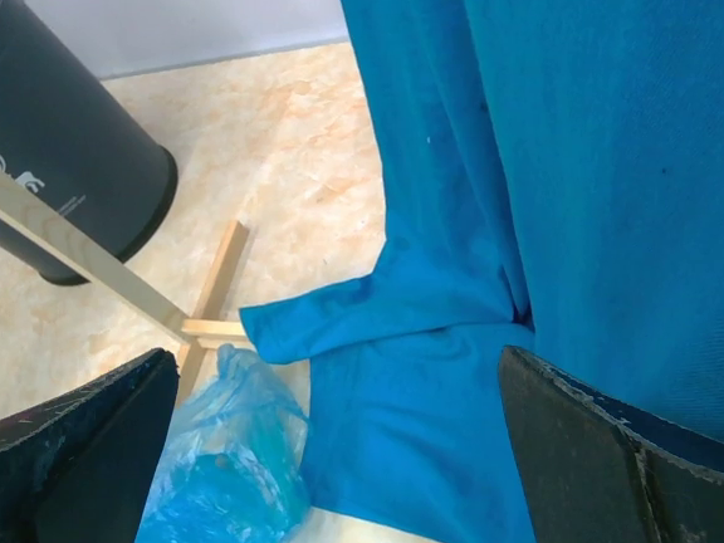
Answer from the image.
Tell me the distance from the camera to point (153, 258). Measure in centimetres. Just the number.
Answer: 64.1
Tell me the distance from the camera to point (48, 524). Measure in centimetres. Just the number.
Answer: 8.2
Give me the difference in range between point (352, 351) and point (146, 422), the first being farther. Measure in centimetres. Just the number.
Answer: 31.8
distance point (352, 351) and point (297, 157)
Measure in centimetres. Just the number.
Answer: 29.1
Work out whether point (341, 254) or point (297, 157) is the more distant one.
Answer: point (297, 157)
distance from camera to point (351, 0)? Measure in centimetres. Just the number.
Answer: 30.9
Find the distance between point (146, 422) and point (351, 0). Measure in centimetres. Just the number.
Answer: 26.8
